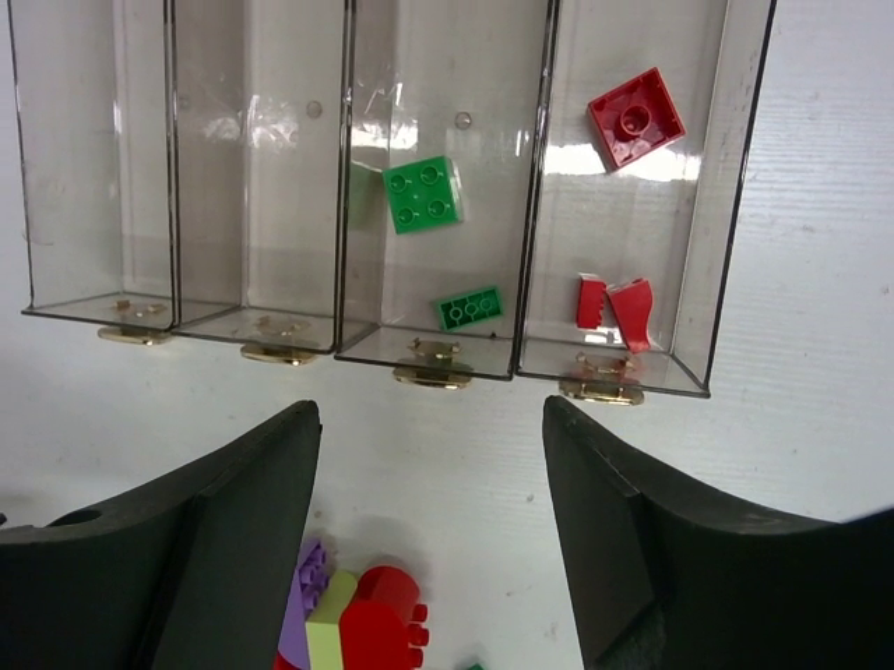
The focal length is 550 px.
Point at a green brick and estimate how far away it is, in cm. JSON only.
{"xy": [423, 191], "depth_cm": 26.5}
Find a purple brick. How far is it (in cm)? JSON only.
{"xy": [312, 579], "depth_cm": 30.3}
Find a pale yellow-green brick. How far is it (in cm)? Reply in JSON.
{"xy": [324, 641], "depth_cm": 29.9}
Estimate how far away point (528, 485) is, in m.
0.31
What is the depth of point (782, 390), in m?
0.28
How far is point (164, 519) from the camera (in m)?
0.07
